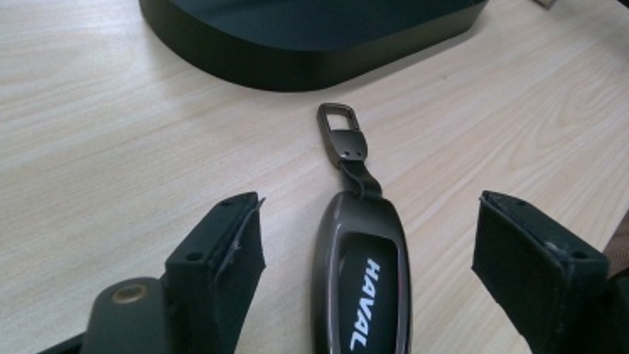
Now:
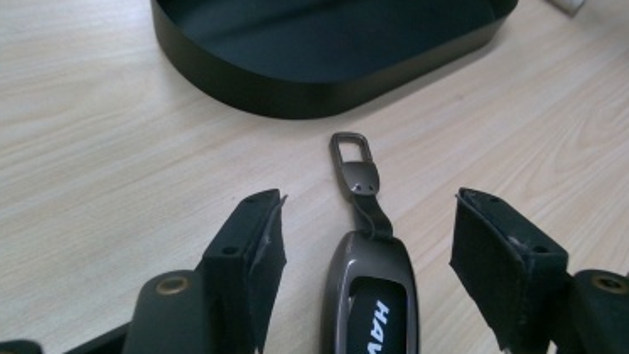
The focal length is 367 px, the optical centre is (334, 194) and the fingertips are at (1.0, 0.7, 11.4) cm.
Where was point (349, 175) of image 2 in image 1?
[337, 142]
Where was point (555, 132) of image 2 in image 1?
[536, 111]
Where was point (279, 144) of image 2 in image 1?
[266, 113]
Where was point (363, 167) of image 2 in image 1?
[351, 135]
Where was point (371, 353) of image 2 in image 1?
[363, 307]
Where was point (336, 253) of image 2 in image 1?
[325, 215]
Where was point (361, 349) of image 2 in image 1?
[353, 304]
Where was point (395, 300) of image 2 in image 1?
[386, 257]
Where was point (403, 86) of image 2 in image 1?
[388, 65]
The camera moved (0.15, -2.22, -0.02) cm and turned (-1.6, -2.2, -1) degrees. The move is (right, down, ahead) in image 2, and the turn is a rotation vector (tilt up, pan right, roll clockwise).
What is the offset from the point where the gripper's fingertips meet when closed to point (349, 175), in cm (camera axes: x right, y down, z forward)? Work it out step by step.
Same point in image 1: (337, 142)
Lens distortion: small
Corrected for the turn = (337, 142) rotated by (1.6, 2.2, 1) degrees = (352, 132)
Shift in y = 132 - 175 = -43 px
Pixels from centre = 132 - 194 = -62 px
Depth = (focal length * move down - pixels from centre * move ahead) / shift = (367 * (-2.22) - (-62) * (-0.02)) / (-43) = (-814.74 - 1.24) / (-43) = -815.98 / (-43) = 19.0 cm
Right of the camera = (x - centre x) * depth / focal length = (349 - 334) * 19.0 / 367 = 0.8 cm
Down from the camera = (y - centre y) * depth / focal length = (175 - 194) * 19.0 / 367 = -1.0 cm
From the fingertips = (right, down, depth) - fingertips = (0.8, -1.0, 19.0) - (1.0, 0.7, 11.4) = (-0.2, -1.7, 7.6) cm
Would the fingertips close on that exact spot? no
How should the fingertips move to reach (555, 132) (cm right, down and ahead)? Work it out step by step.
Same point in image 1: (536, 111)
Lens distortion: small
Corrected for the turn = (536, 111) rotated by (1.6, 2.2, 1) degrees = (558, 102)
Shift in y = 102 - 132 = -30 px
Pixels from centre = 102 - 194 = -92 px
Depth = (focal length * move down - pixels from centre * move ahead) / shift = (367 * (-2.22) - (-92) * (-0.02)) / (-30) = (-814.74 - 1.84) / (-30) = -816.58 / (-30) = 27.2 cm
Right of the camera ~ 16.6 cm
Down from the camera ~ -4.6 cm
From the fingertips = (right, down, depth) - fingertips = (16.6, -4.6, 27.2) - (1.0, 0.7, 11.4) = (15.6, -5.3, 15.8) cm
Would the fingertips close on that exact spot? no
